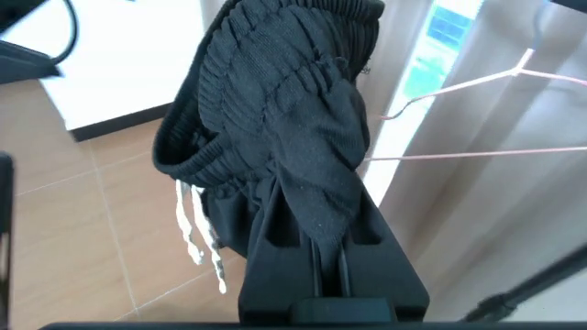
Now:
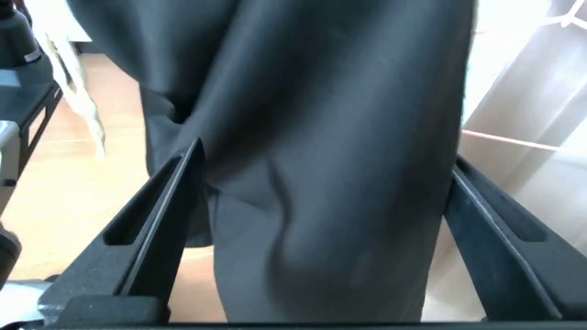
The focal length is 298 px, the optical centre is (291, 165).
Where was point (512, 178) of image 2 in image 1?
[469, 157]
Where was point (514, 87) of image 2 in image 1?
[461, 82]
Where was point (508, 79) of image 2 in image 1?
[455, 76]
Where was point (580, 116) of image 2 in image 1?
[520, 107]
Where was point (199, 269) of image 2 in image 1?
[193, 295]
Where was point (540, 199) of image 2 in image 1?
[497, 177]
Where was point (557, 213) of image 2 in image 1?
[511, 185]
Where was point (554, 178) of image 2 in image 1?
[506, 159]
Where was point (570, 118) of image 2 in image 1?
[511, 107]
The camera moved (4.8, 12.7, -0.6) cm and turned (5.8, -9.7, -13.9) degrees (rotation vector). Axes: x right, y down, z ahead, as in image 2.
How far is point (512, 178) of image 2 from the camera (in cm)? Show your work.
Match in image 1: (469, 157)
Lens distortion: small
Corrected for the turn = (469, 157) rotated by (-5.8, 9.7, 13.9) degrees = (540, 244)
Shift in y = 244 - 178 = 66 px
Pixels from centre = 244 - 165 = 79 px
Depth = (focal length · move down - pixels from centre · move ahead) / shift = (298 · 12.7 - 79 · (-0.6)) / 66 = (3784.6 - (-47.4)) / 66 = 3832 / 66 = 58.1 cm
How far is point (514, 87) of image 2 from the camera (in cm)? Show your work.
Match in image 1: (461, 82)
Lens distortion: small
Corrected for the turn = (461, 82) rotated by (-5.8, 9.7, 13.9) degrees = (545, 159)
Shift in y = 159 - 87 = 72 px
Pixels from centre = 159 - 165 = -6 px
Depth = (focal length · move down - pixels from centre · move ahead) / shift = (298 · 12.7 - (-6) · (-0.6)) / 72 = (3784.6 - 3.6) / 72 = 3781 / 72 = 52.5 cm
